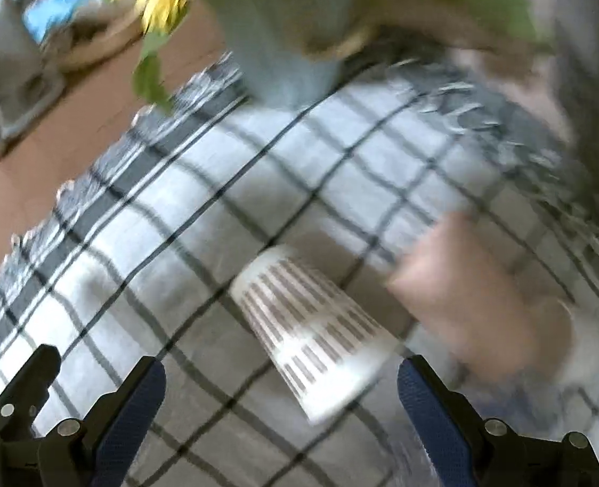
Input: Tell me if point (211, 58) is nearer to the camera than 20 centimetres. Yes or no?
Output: No
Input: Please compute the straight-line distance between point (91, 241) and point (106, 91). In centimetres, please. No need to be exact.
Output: Roughly 19 centimetres in a straight line.
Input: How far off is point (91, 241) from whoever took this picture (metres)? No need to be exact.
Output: Its depth is about 0.22 metres.
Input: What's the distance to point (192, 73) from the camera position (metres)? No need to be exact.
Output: Roughly 0.29 metres.
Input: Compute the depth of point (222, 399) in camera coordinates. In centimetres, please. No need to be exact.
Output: About 19 centimetres from the camera.
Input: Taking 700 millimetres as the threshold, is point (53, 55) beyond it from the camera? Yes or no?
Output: No
